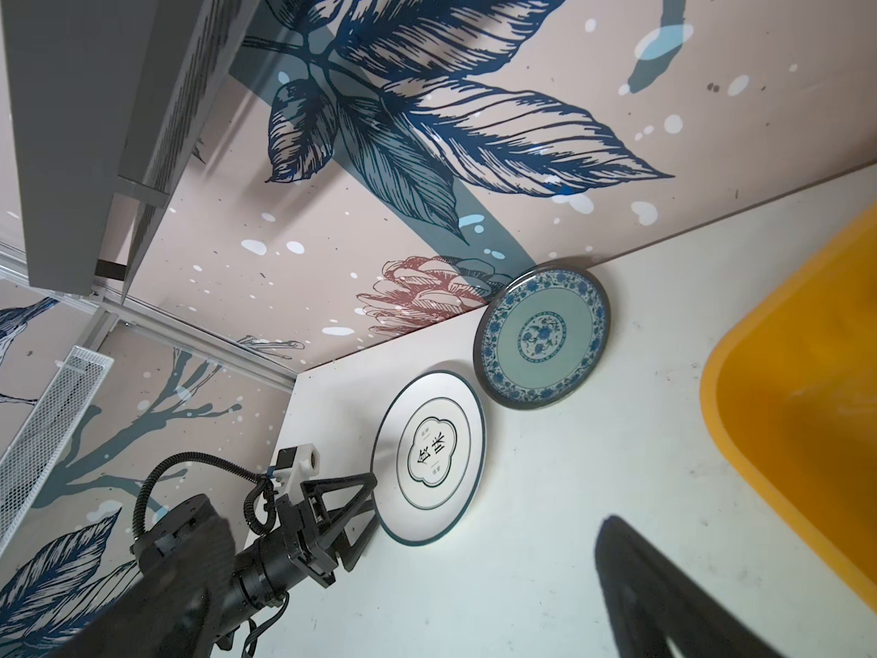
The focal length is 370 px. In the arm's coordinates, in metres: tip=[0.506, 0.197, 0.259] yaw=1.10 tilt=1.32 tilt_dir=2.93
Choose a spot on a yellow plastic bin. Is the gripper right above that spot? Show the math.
Yellow plastic bin: pixel (824, 375)
Going straight down, the gripper lands at: (699, 618)
Error right in the image: about 0.119 m
Error up in the image: about 0.097 m
Image right, in the arm's axes = (cos(yaw), sin(yaw)) = (cos(1.10), sin(1.10)) = (0.454, 0.891)
Image up, in the arm's axes = (-sin(yaw), cos(yaw)) = (-0.891, 0.454)
Move = error right * image right + error up * image up = 0.119 * (0.454, 0.891) + 0.097 * (-0.891, 0.454) = (-0.032, 0.150) m
Goal = tip + move = (0.506, 0.197) + (-0.032, 0.150) = (0.474, 0.347) m
Distance to move = sqrt((-0.032)^2 + 0.150^2) = 0.153 m
Lined up (within 0.02 m)? 0.153 >= 0.02, so no
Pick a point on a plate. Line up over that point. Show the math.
Plate: pixel (429, 448)
Going straight down, the gripper lands at: (699, 618)
Error right in the image: about -0.200 m
Error up in the image: about 0.164 m
Image right, in the arm's axes = (cos(yaw), sin(yaw)) = (cos(1.10), sin(1.10)) = (0.454, 0.891)
Image up, in the arm's axes = (-sin(yaw), cos(yaw)) = (-0.891, 0.454)
Move = error right * image right + error up * image up = -0.200 * (0.454, 0.891) + 0.164 * (-0.891, 0.454) = (-0.237, -0.104) m
Goal = tip + move = (0.506, 0.197) + (-0.237, -0.104) = (0.269, 0.093) m
Distance to move = sqrt((-0.237)^2 + (-0.104)^2) = 0.259 m
Lined up before moving (within 0.02 m)? 0.259 >= 0.02, so no
